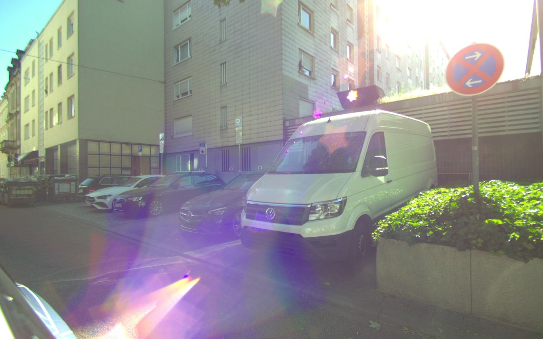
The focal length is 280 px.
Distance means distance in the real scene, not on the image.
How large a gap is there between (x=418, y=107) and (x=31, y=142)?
108 feet

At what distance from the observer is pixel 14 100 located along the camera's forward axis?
1310 inches

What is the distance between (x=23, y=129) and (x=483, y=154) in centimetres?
3928

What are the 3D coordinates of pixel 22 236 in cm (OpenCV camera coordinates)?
(-620, 167, 715)

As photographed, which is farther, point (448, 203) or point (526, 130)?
point (526, 130)

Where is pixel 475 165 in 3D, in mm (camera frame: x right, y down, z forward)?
(7647, -111, 10370)

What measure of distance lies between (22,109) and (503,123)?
40128mm

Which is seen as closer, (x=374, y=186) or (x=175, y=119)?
(x=374, y=186)

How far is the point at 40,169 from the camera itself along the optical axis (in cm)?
2553

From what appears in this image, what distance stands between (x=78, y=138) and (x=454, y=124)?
20.6 metres

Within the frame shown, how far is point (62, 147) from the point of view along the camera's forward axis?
21.2 meters

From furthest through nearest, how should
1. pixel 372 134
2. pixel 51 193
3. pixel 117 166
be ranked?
pixel 117 166
pixel 51 193
pixel 372 134

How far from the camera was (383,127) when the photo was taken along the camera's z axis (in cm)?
502

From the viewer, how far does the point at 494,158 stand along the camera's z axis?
1002 centimetres

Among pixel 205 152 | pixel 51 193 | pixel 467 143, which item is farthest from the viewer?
pixel 205 152

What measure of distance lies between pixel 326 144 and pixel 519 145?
8.00 metres

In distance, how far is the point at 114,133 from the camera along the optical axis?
19.9 meters

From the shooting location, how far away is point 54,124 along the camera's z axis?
21.9 metres

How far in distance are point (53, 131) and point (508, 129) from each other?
28220 millimetres

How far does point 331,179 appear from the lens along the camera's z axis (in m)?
4.02

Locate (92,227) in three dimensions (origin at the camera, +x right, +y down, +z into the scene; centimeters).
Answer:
(-528, 173, 851)

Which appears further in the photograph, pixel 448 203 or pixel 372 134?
pixel 372 134

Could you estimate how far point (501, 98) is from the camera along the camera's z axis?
923 centimetres
